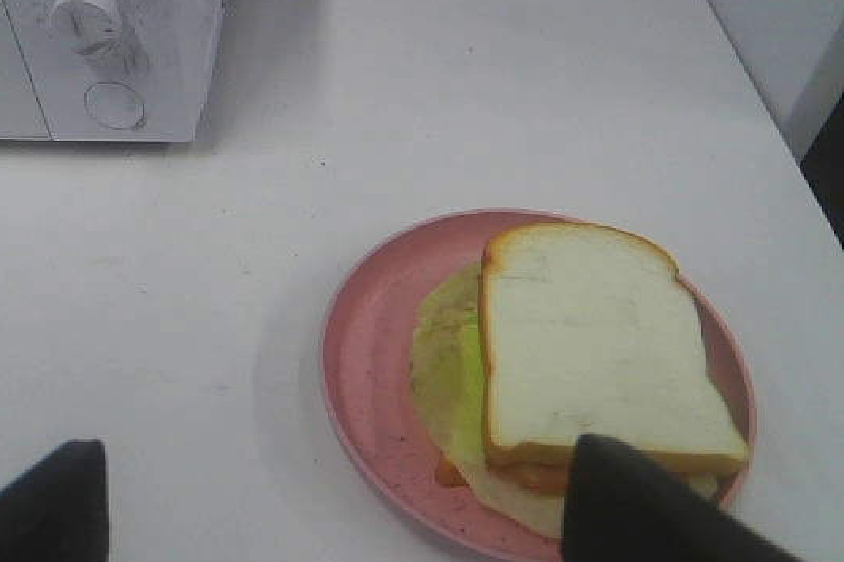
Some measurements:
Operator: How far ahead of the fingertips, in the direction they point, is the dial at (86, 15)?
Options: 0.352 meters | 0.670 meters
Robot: 0.352 meters
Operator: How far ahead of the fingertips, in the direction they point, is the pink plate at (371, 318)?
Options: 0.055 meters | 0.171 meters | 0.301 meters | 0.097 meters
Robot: 0.301 meters
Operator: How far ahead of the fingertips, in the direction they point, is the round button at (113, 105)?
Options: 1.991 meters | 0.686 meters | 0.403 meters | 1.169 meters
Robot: 0.403 meters
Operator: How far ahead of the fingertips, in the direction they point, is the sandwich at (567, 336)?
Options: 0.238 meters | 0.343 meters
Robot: 0.238 meters
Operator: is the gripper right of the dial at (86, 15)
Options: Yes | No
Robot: Yes
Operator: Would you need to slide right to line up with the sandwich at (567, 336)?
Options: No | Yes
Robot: Yes
